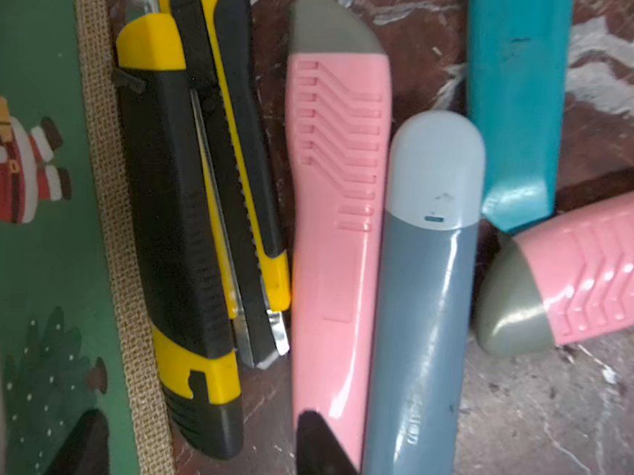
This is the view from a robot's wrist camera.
Tell me how far into the scene the spot at column 455, row 206 sits, measured from the camera.
Approximately 16.5 centimeters.
Tell me how far into the scene the spot at column 340, row 335 sits, measured from the camera.
Approximately 17.8 centimeters.
Tell me how far into the scene the spot at column 83, row 84 sits, measured from the camera.
Approximately 17.1 centimeters.
Tell me how far into the scene the spot at column 501, row 214 sits, measured from the camera.
Approximately 17.4 centimeters.
Tell me how far into the scene the spot at column 276, row 157 sits, measured from the camera.
Approximately 18.1 centimeters.
Tell me how far into the scene the spot at column 334, row 3 sits, measured from the camera.
Approximately 16.1 centimeters.
Tell me how far it is between the spot at column 334, row 3 and the spot at column 501, row 214.
Approximately 8.4 centimeters.
